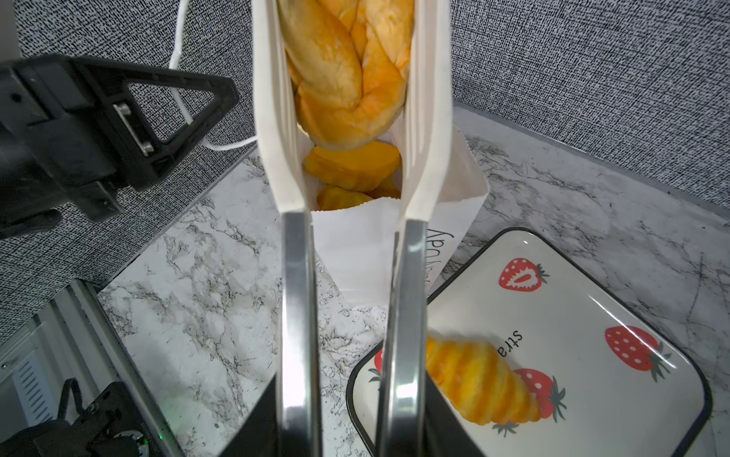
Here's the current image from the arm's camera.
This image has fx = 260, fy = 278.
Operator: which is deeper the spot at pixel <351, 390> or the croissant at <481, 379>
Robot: My answer is the spot at pixel <351, 390>.
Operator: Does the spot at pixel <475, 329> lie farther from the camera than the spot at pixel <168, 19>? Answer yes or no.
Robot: no
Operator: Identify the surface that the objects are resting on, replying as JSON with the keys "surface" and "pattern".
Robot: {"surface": "tabletop", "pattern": "white and grey marble"}
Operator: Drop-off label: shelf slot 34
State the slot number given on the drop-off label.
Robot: The drop-off label gives slot 34.
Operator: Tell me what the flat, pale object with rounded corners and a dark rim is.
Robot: It is a tray decorated with strawberries.
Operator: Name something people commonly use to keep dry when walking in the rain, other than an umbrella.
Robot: People commonly wear a raincoat to keep dry in the rain.
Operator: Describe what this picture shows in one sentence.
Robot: A gripper holds a golden, bread-like item above an open white bag of yellowish items, beside a strawberry-patterned tray with a ridged golden item on it.
